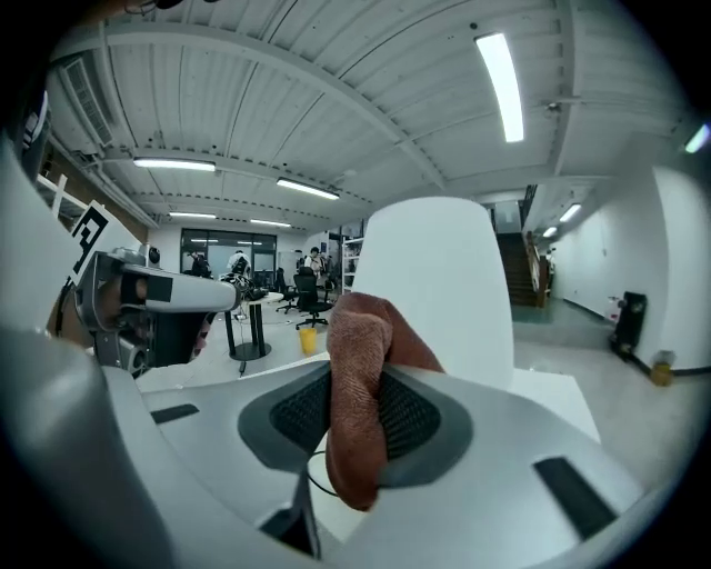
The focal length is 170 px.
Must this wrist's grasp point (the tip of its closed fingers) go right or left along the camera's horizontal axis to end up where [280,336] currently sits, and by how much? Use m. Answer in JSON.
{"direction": "left", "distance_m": 1.257}

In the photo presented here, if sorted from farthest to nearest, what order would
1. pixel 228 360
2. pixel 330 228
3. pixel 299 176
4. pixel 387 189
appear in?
pixel 330 228 → pixel 387 189 → pixel 299 176 → pixel 228 360

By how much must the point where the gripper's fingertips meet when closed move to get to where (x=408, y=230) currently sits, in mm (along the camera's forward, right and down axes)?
(33, 51, -97)

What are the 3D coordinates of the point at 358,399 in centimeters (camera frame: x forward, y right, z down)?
(8.3, 0.0, 6.7)

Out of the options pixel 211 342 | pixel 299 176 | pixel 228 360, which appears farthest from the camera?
pixel 299 176

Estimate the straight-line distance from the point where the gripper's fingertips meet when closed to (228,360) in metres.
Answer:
2.393

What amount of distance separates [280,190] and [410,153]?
2797mm

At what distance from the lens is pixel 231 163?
196.4 cm

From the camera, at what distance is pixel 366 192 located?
358.5 centimetres

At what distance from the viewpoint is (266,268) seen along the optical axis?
485.1 cm

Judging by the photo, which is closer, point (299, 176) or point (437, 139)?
point (437, 139)

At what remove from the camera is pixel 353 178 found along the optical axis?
2964mm

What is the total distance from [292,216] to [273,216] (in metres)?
0.543

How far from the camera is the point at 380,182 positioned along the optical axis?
309.3 centimetres

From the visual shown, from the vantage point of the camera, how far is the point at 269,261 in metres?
4.911

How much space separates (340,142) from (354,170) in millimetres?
467

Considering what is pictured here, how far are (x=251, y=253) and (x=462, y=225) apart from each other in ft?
18.894

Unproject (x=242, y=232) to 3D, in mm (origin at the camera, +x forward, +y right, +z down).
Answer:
(4506, -3563, -1502)

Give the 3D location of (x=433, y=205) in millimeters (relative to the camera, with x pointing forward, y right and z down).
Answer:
(131, 66, -66)

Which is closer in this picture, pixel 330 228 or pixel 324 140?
pixel 324 140

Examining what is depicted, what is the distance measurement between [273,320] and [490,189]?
190.46 inches

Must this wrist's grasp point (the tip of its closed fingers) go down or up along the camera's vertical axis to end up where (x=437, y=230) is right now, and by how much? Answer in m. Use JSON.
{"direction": "up", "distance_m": 0.095}

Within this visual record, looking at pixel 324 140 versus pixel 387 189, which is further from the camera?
pixel 387 189

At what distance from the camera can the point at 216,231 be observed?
412.2 cm

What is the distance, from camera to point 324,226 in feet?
16.411

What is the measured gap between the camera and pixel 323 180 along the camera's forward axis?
3021 mm

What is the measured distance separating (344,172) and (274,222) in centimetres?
298.0
